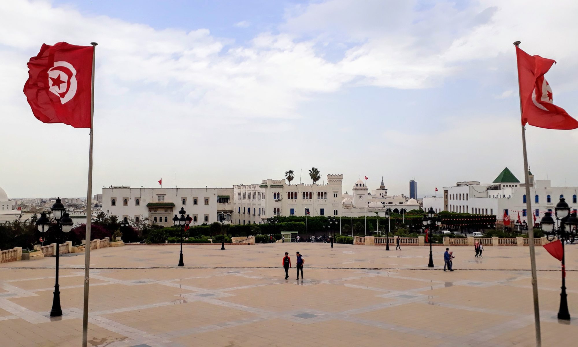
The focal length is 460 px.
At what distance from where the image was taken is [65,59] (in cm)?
1133

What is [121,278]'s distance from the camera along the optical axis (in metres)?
22.4

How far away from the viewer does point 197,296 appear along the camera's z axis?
17672 mm

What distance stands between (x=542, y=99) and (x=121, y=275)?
2065 cm

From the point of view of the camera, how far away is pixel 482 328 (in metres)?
13.0

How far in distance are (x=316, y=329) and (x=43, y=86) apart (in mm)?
9556

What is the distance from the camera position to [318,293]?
1831 cm

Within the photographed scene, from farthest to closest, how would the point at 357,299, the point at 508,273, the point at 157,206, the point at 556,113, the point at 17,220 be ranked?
the point at 157,206 > the point at 17,220 > the point at 508,273 > the point at 357,299 > the point at 556,113

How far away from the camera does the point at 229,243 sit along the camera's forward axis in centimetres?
4700

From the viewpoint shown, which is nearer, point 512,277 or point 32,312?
point 32,312

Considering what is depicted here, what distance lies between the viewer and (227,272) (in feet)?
80.5

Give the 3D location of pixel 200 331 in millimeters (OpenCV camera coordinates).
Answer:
(-2442, 4368, 12633)

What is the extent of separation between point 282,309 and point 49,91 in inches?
380

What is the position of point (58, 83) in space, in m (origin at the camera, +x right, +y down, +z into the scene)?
(-5.65, -2.21, 11.20)

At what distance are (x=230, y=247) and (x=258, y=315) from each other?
27386mm

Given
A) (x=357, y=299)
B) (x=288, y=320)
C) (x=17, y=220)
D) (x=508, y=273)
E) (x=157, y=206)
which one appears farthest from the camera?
(x=157, y=206)

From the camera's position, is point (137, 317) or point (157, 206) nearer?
point (137, 317)

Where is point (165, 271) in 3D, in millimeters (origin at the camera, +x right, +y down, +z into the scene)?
(-6850, 5408, 25328)

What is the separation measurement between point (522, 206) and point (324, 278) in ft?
218

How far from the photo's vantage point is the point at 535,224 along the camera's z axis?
71.3m

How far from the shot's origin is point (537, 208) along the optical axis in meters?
77.2

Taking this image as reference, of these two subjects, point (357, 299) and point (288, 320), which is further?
point (357, 299)

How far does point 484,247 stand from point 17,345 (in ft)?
126
